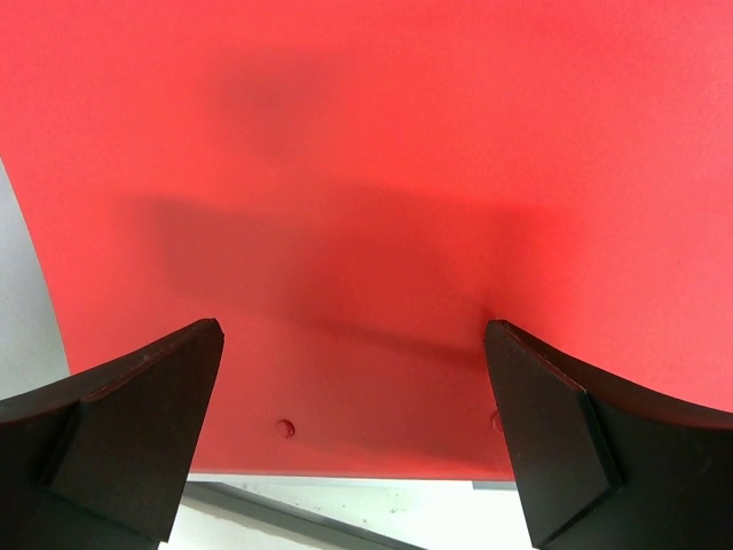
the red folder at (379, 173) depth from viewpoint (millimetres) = 142
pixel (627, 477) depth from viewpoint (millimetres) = 69
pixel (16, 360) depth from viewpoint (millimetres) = 244
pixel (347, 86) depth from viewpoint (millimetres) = 135
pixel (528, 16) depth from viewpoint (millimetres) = 118
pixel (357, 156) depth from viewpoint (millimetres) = 142
